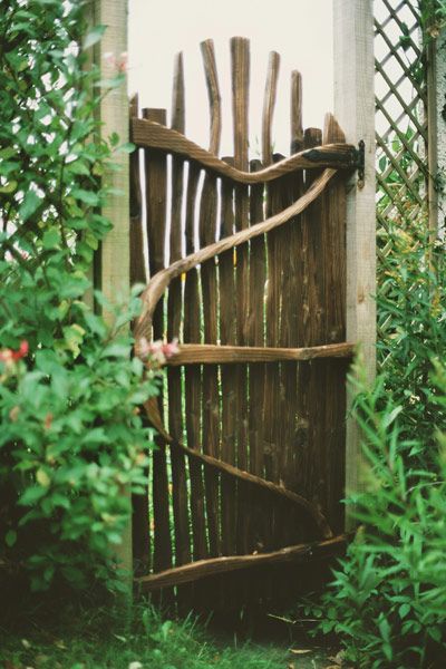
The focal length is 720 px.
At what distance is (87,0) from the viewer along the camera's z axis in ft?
8.09

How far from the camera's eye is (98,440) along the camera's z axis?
2.00 m

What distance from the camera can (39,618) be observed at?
2.36 metres

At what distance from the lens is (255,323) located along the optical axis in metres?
3.05

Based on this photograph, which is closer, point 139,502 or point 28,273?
point 28,273

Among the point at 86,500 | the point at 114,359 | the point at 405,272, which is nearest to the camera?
the point at 86,500

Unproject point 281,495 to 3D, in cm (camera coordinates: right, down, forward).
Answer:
(26, 70, 314)

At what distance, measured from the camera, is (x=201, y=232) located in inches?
115

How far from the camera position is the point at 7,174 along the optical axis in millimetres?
2295

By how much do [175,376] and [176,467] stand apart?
363mm

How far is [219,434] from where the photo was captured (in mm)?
2973

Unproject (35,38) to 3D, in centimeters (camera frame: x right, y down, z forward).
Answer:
(-62, -98, 239)

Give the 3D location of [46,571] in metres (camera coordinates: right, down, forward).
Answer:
(-0.55, 0.73, 2.22)

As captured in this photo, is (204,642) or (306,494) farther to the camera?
(306,494)

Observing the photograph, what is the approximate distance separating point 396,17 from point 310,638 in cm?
302

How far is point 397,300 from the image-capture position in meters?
3.64

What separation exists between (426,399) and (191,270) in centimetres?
113

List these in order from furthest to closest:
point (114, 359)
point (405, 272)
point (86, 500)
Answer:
point (405, 272)
point (114, 359)
point (86, 500)

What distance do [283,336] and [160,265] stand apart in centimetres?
67

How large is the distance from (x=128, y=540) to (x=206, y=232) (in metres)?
1.24

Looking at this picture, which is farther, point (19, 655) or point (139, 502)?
point (139, 502)

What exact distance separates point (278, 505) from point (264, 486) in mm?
136

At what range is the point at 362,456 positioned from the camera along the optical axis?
3309 millimetres
